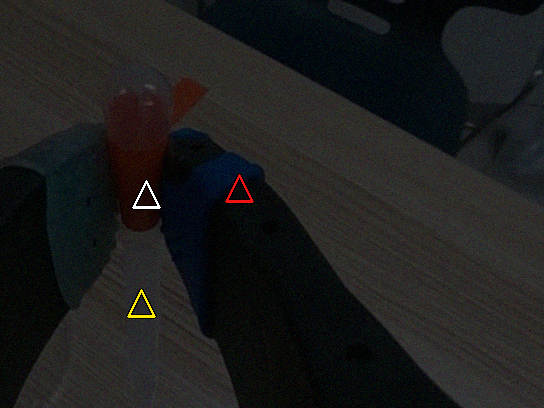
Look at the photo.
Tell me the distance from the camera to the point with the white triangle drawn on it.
That's 10.7 centimetres.

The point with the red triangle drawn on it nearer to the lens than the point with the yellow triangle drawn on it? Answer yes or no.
Yes.

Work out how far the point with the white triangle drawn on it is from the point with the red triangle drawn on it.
Roughly 2.1 centimetres in a straight line.

